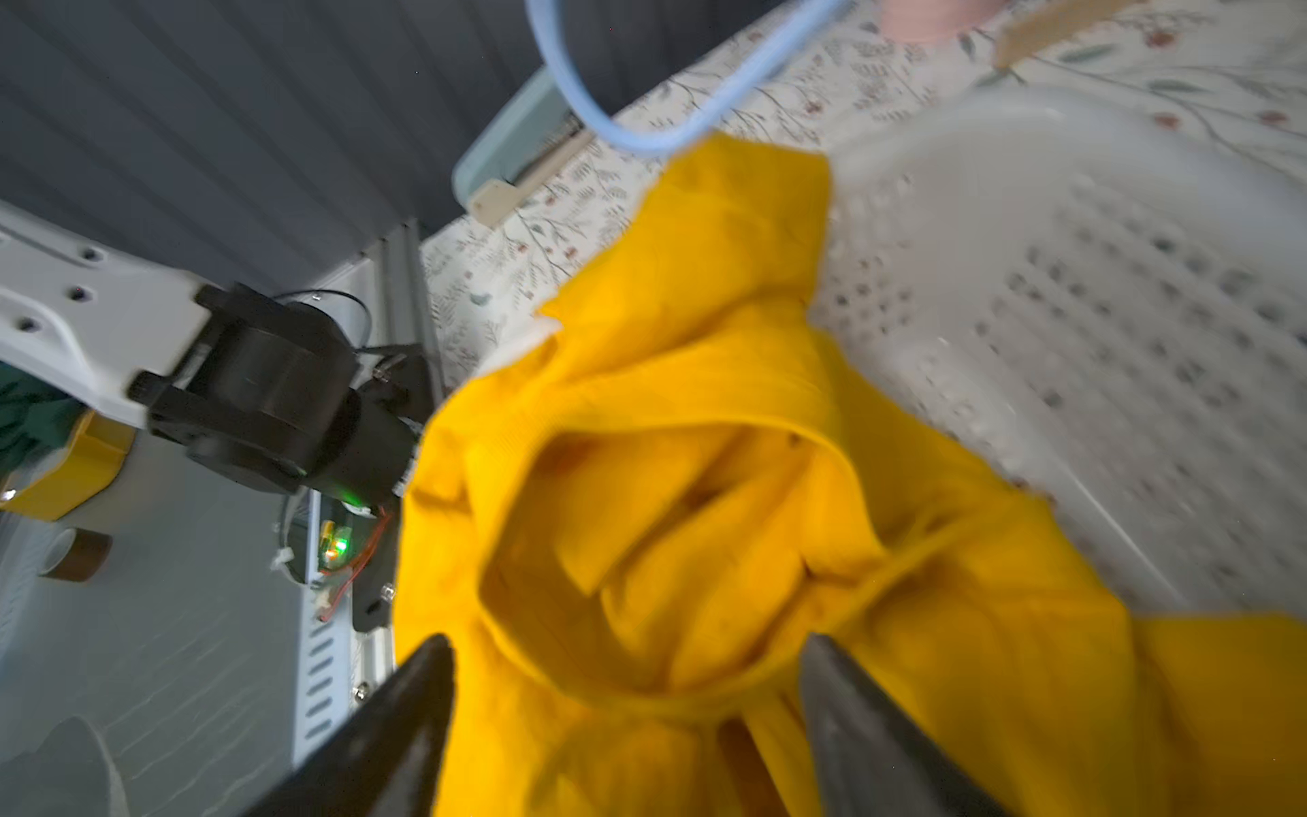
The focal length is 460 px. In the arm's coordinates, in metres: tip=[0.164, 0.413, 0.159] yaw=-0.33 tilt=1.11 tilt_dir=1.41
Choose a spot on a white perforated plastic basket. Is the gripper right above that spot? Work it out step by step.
White perforated plastic basket: pixel (1062, 283)
Going straight down, the gripper lands at: (690, 688)
Error right in the image ≈ 0.154 m
Error up in the image ≈ 0.126 m
Image right, in the arm's axes = (cos(yaw), sin(yaw)) = (cos(-0.33), sin(-0.33)) = (0.946, -0.324)
Image up, in the arm's axes = (-sin(yaw), cos(yaw)) = (0.324, 0.946)
Move = error right · image right + error up · image up = 0.154 · (0.946, -0.324) + 0.126 · (0.324, 0.946) = (0.187, 0.069) m
Target = tip + move = (0.164, 0.413) + (0.187, 0.069) = (0.351, 0.482) m
Distance to move = √(0.187² + 0.069²) = 0.199 m
Lined up (within 0.02 m)? 0.199 ≥ 0.02, so no
